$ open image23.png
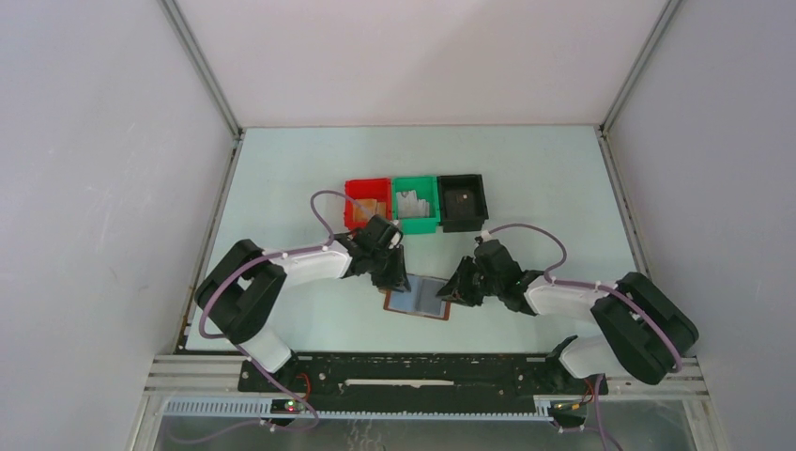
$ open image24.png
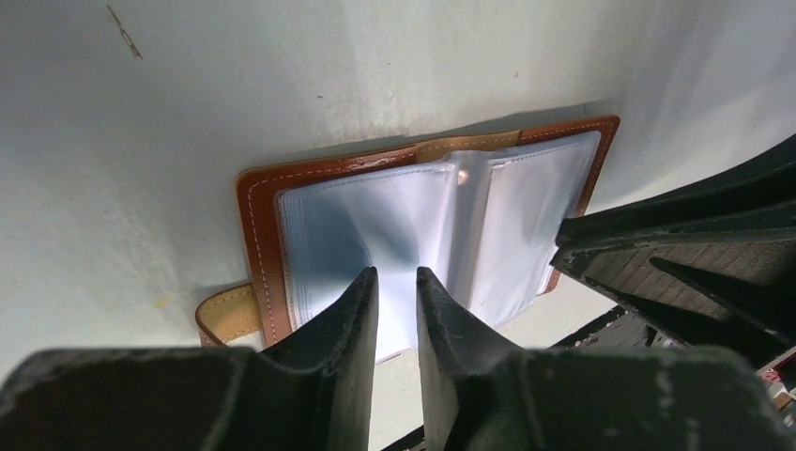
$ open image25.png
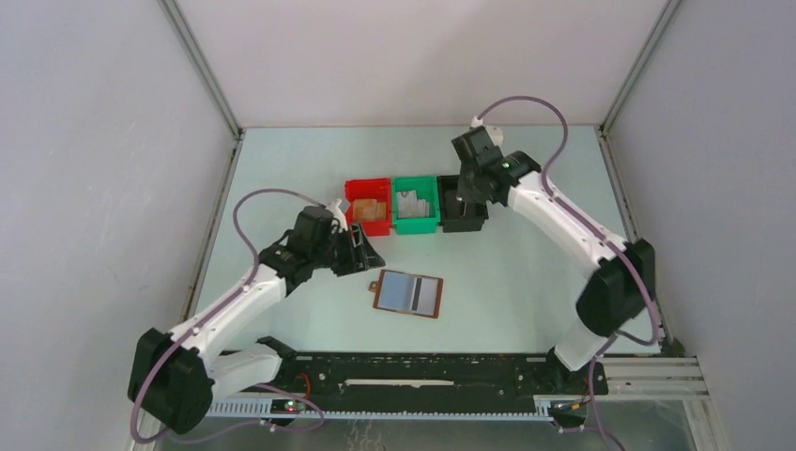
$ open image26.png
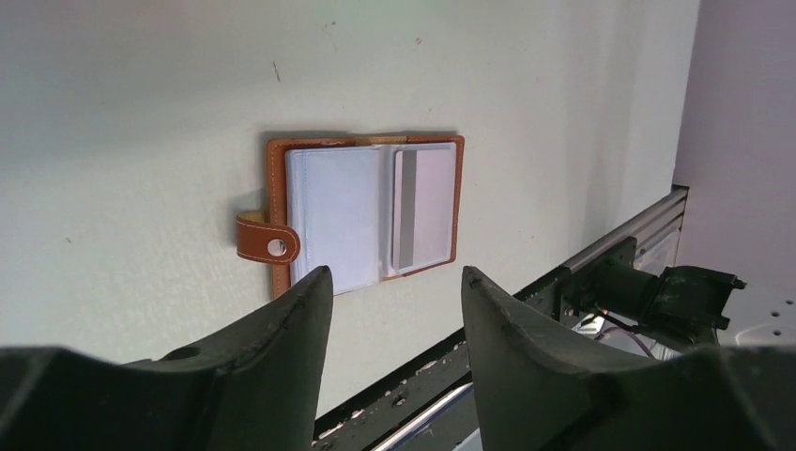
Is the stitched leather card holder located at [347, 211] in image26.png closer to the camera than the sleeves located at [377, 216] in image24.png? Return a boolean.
False
